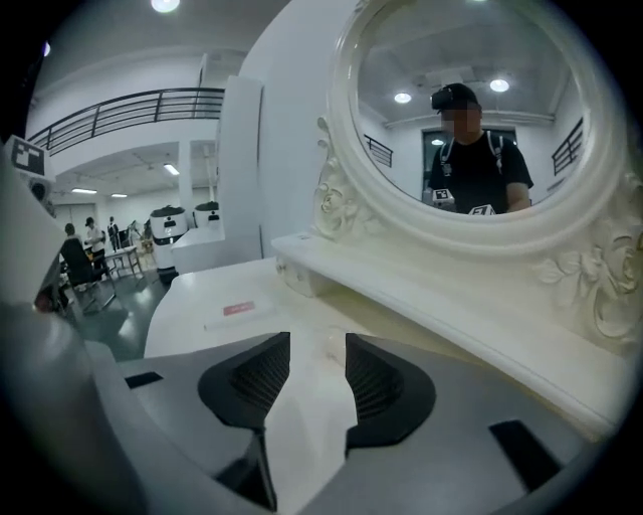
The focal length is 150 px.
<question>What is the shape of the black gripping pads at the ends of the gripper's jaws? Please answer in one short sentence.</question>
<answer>The pads have curved, rounded outer edges and ridged inner faces.</answer>
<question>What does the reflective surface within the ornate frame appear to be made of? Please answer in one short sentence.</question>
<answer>It appears to be made of mirrored glass.</answer>
<question>Give the depth of pixel (346, 188) relative to the camera. Reply in plain English.</question>
<answer>Pixel (346, 188) sits 31.3 cm from the camera.</answer>
<question>How far is pixel (265, 221) from me, looking through this camera? Reply in plain English.</question>
<answer>The estimated depth of pixel (265, 221) from the camera is 91.0 cm.</answer>
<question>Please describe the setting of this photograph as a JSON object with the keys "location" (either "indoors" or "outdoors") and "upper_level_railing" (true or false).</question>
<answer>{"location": "indoors", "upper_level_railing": true}</answer>
<question>Give me the range from the camera to the spot at (233, 313). Reply in plain English.</question>
<answer>Measured from the camera, the spot at (233, 313) is 23.2 cm away.</answer>
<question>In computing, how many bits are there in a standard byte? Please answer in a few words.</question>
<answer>Eight bits.</answer>
<question>Camera-to-pixel (430, 301) range? Reply in plain English.</question>
<answer>The distance between the lens and pixel (430, 301) is 14.2 cm.</answer>
